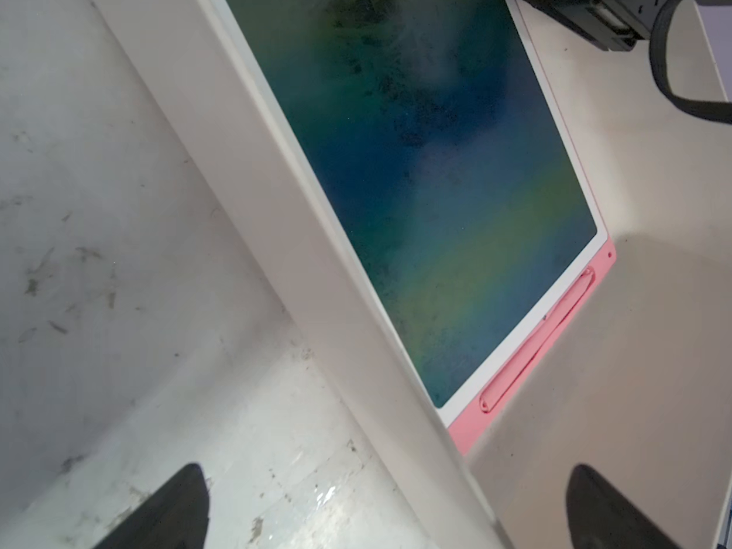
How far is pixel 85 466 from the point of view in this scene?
118 millimetres

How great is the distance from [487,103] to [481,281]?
0.08 meters

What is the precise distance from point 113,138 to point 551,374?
21.4cm

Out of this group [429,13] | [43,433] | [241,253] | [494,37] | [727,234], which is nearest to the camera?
[43,433]

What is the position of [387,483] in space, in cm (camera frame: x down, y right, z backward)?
(8.0, 0.9, -16.3)

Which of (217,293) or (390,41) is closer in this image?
(217,293)

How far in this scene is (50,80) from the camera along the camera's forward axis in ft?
0.40

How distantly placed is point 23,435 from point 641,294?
0.28 m

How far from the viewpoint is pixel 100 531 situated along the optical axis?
119 millimetres

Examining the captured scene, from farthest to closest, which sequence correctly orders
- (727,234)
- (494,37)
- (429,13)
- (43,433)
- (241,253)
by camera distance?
1. (727,234)
2. (494,37)
3. (429,13)
4. (241,253)
5. (43,433)

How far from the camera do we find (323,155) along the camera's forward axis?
0.15m

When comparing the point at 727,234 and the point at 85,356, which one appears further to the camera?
the point at 727,234

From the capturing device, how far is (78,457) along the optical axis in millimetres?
118

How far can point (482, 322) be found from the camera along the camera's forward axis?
0.18 metres

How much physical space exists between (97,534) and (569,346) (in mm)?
215

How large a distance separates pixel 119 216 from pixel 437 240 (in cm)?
11.5

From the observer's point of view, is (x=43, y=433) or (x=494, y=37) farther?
(x=494, y=37)

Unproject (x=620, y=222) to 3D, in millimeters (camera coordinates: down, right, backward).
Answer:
(-32, 167, -245)

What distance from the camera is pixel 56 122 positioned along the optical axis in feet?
0.40

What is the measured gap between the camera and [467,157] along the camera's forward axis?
0.589ft

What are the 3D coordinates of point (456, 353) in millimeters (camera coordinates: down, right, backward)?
(33, 42, -177)

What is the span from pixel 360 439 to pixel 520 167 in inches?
5.75

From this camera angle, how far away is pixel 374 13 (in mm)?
155
